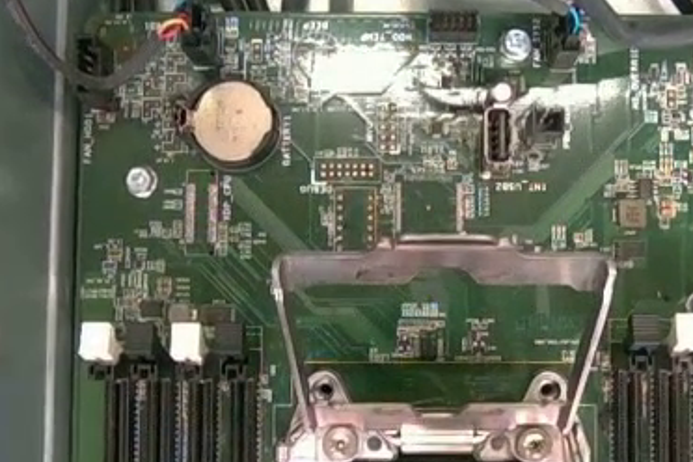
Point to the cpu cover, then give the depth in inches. (x=446, y=261), 7 inches
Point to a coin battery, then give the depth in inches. (x=231, y=122), 7 inches
